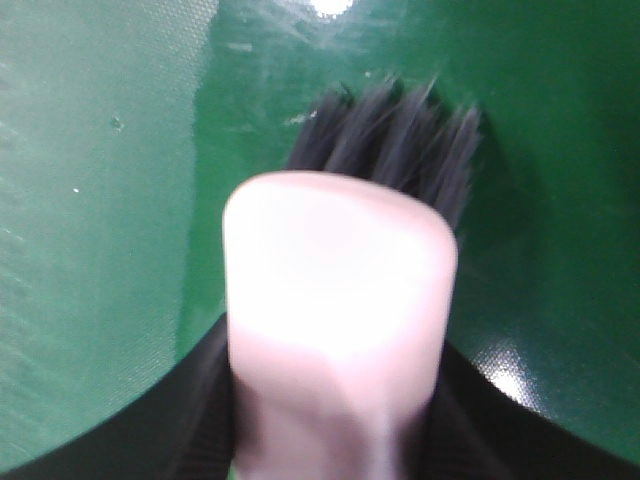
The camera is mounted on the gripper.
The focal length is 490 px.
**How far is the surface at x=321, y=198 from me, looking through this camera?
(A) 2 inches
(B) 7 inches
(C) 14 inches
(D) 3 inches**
(D) 3 inches

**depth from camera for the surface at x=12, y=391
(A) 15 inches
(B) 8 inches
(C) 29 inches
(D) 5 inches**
(B) 8 inches

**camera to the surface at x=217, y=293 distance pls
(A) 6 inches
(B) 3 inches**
(A) 6 inches

